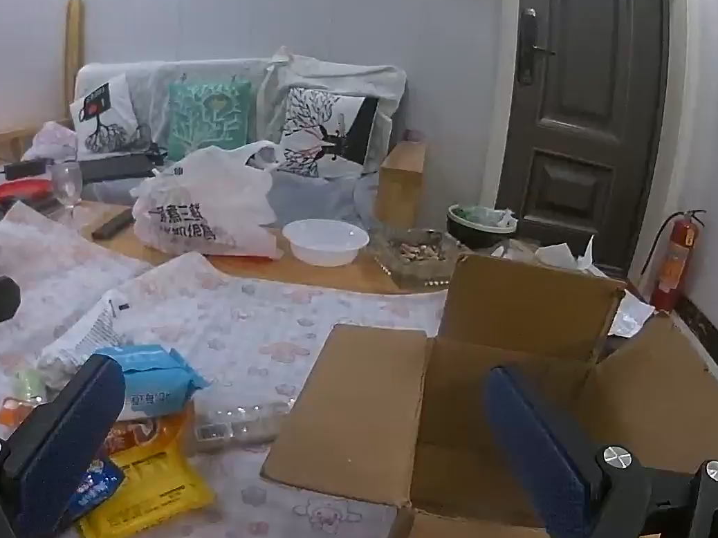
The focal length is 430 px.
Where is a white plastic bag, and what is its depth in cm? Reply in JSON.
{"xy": [207, 204], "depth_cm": 59.5}
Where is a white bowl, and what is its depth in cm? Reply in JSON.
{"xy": [319, 241], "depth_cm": 67.9}
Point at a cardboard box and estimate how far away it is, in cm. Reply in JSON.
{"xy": [388, 422], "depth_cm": 21.3}
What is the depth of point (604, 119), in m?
1.66
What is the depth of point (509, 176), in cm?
191.1
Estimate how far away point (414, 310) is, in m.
0.55
